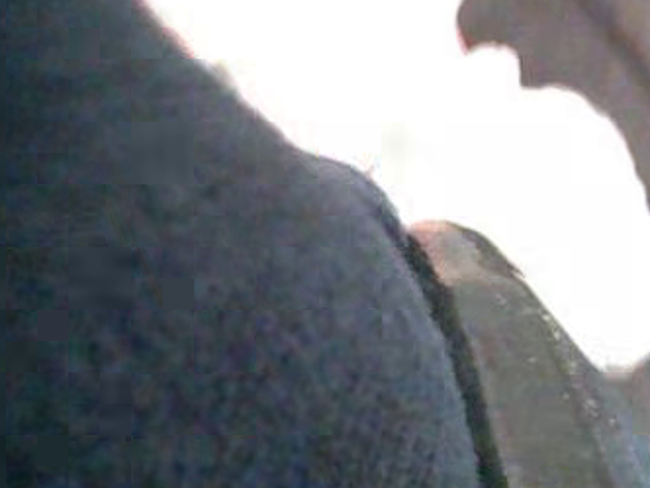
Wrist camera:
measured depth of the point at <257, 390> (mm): 54
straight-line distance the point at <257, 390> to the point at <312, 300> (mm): 8
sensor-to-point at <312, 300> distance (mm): 58
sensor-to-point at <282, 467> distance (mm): 53
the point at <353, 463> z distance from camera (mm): 55
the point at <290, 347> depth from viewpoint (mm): 55
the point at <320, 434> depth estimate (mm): 55
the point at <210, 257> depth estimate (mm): 55
